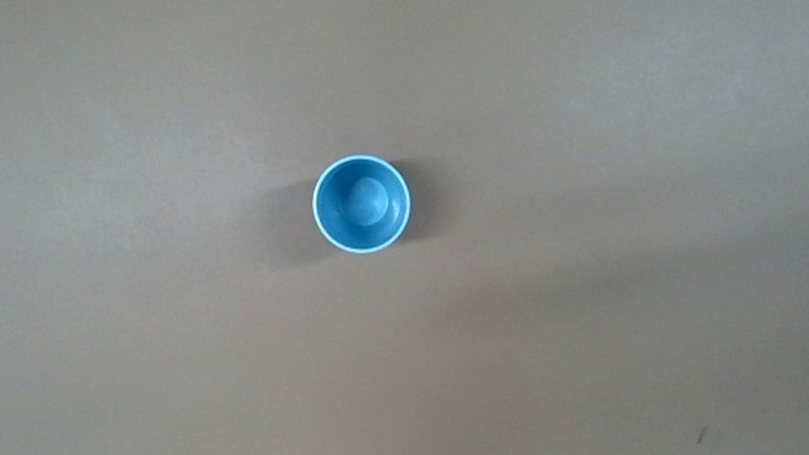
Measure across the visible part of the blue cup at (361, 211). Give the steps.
Real span ≈ 8.5 cm
Edges: (361, 155), (361, 252)
Apparent span = 252 − 155 = 97 px
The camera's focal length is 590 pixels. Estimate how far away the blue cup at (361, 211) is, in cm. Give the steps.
Distance = focal length × real span / apparent span = 590 × 8.5 / 97 = 51.7 cm
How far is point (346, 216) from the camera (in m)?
0.563
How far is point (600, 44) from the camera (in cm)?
54.5
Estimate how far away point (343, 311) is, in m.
0.597
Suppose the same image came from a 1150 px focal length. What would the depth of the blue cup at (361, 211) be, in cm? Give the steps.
Distance = focal length × real span / apparent span = 1150 × 8.5 / 97 = 100.8 cm
